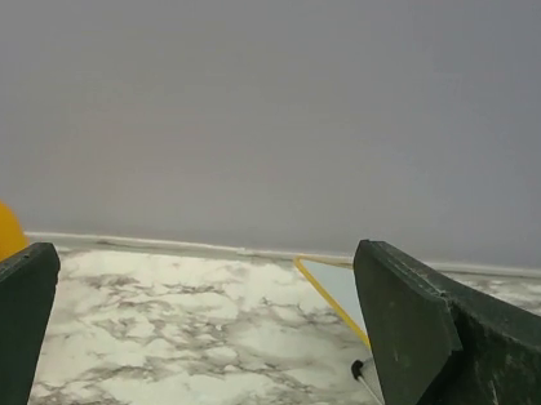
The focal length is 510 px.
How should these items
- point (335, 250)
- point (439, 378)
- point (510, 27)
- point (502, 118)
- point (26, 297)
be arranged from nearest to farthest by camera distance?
1. point (439, 378)
2. point (26, 297)
3. point (510, 27)
4. point (502, 118)
5. point (335, 250)

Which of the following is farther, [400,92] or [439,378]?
[400,92]

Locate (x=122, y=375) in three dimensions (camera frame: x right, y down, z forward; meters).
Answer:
(-0.195, 0.228, 0.659)

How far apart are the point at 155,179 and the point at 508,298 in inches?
21.97

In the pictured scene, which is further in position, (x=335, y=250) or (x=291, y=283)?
(x=335, y=250)

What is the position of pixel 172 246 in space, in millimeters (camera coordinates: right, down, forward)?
(-172, 78, 881)

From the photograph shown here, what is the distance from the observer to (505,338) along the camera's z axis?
0.260 feet

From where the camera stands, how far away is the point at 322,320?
723 mm

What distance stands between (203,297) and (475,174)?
431 millimetres

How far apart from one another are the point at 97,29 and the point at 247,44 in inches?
8.62

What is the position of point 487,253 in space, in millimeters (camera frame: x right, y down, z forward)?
(327, 77, 798)

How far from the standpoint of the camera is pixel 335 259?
836 millimetres

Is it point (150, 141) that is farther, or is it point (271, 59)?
point (150, 141)

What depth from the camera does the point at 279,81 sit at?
2.297ft

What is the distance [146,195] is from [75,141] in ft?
0.49

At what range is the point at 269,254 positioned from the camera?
848mm

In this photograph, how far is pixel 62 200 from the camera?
899mm

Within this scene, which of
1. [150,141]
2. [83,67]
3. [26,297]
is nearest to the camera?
[26,297]

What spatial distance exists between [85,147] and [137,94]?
14.8 cm

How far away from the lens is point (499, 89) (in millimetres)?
657

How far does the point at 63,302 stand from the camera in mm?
778

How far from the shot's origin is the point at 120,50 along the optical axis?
2.340 feet
